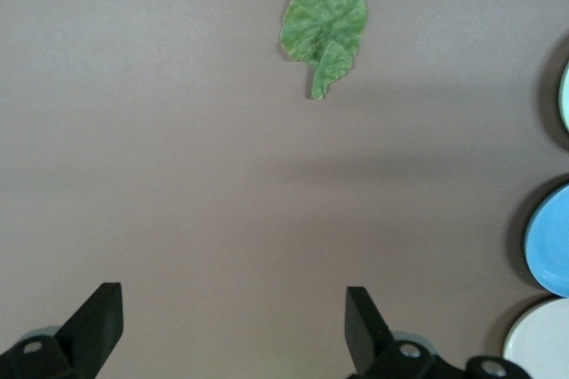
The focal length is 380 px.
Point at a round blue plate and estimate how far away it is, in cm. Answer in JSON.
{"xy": [547, 229], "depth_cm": 55.4}
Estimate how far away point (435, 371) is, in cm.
10.0
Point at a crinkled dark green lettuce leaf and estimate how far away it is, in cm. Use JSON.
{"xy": [326, 14], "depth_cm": 48.7}
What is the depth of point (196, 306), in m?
0.598
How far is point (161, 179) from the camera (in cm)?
54.7
